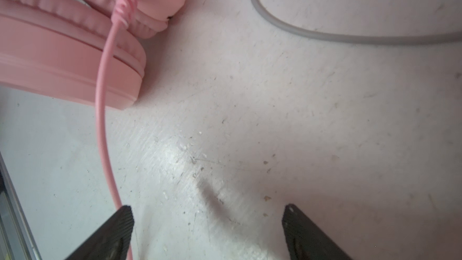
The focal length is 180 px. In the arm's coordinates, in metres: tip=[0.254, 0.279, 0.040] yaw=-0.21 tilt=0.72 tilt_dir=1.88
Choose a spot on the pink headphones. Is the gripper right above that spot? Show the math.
Pink headphones: pixel (36, 35)
Where the gripper would land: (223, 197)
Error right in the picture ≈ -0.074 m
Error up in the picture ≈ 0.087 m
Picture right, in the arm's axes = (cos(yaw), sin(yaw)) = (cos(-0.21), sin(-0.21)) = (0.978, -0.208)
Picture up, in the arm's axes = (-sin(yaw), cos(yaw)) = (0.208, 0.978)
Move = error right × picture right + error up × picture up = -0.074 × (0.978, -0.208) + 0.087 × (0.208, 0.978) = (-0.054, 0.100) m
Goal = tip + move = (0.254, 0.279) + (-0.054, 0.100) = (0.200, 0.379) m
Distance to move = √((-0.054)² + 0.100²) = 0.114 m
Lined up (within 0.02 m)? 0.114 ≥ 0.02, so no
